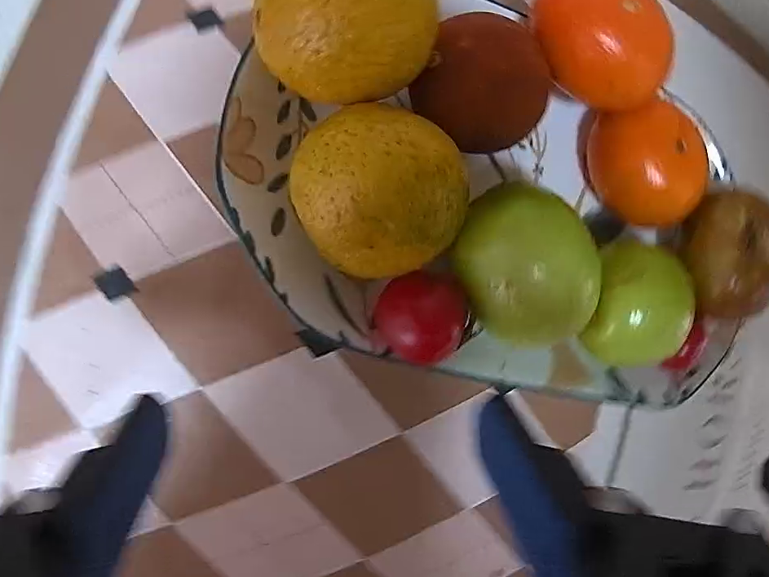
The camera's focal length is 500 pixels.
> Would the centre of the photo get closer to the patterned fruit bowl near x=264, y=121 if the patterned fruit bowl near x=264, y=121 were nudged slightly leftward?
[a] yes
[b] no
[b]
> Is the patterned fruit bowl near x=264, y=121 less or more of a hazard to an arm working on the right side of the view than to one on the left?
[a] more
[b] less
[b]
